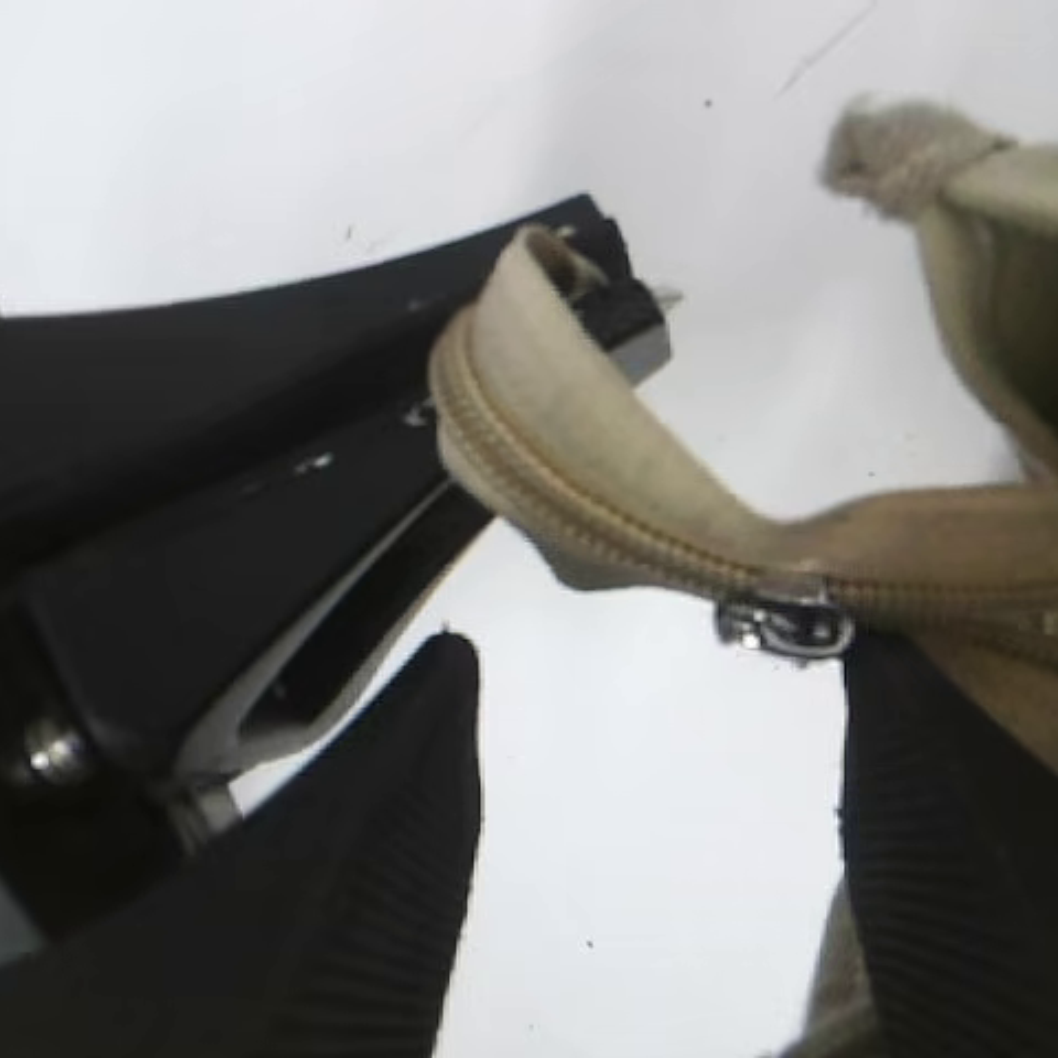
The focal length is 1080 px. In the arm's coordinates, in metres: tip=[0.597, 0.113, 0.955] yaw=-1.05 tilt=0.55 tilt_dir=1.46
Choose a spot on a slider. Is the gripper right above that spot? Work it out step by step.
Slider: at (785, 624)
Where the gripper would land: (953, 514)
Gap right in the image: about 0.017 m (as if seen from straight overhead; perspective puts the point's pixel left of the landing spot)
Gap up in the image: about 0.013 m (as if seen from straight overhead; perspective puts the point's pixel below the landing spot)
Image right, in the arm's axes = (cos(yaw), sin(yaw)) = (cos(-1.05), sin(-1.05)) = (0.498, -0.867)
Image up, in the arm's axes = (-sin(yaw), cos(yaw)) = (0.867, 0.498)
Move = gap right * image right + gap up * image up = 0.017 * (0.498, -0.867) + 0.013 * (0.867, 0.498) = (0.020, -0.008) m
Goal = tip + move = (0.597, 0.113) + (0.020, -0.008) = (0.617, 0.105) m
Length of the move = sqrt(0.020^2 + (-0.008)^2) = 0.022 m
Lined up (within 0.02 m)? 0.022 >= 0.02, so no
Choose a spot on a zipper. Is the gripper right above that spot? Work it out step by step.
Zipper: at (624, 516)
Where the gripper would land: (953, 514)
Gap right in the image: about 0.004 m
Gap up in the image: about 0.024 m
Image right, in the arm's axes = (cos(yaw), sin(yaw)) = (cos(-1.05), sin(-1.05)) = (0.498, -0.867)
Image up, in the arm's axes = (-sin(yaw), cos(yaw)) = (0.867, 0.498)
Move = gap right * image right + gap up * image up = 0.004 * (0.498, -0.867) + 0.024 * (0.867, 0.498) = (0.023, 0.008) m
Goal = tip + move = (0.597, 0.113) + (0.023, 0.008) = (0.620, 0.121) m
Length of the move = sqrt(0.023^2 + 0.008^2) = 0.024 m
Lined up (within 0.02 m)? 0.024 >= 0.02, so no
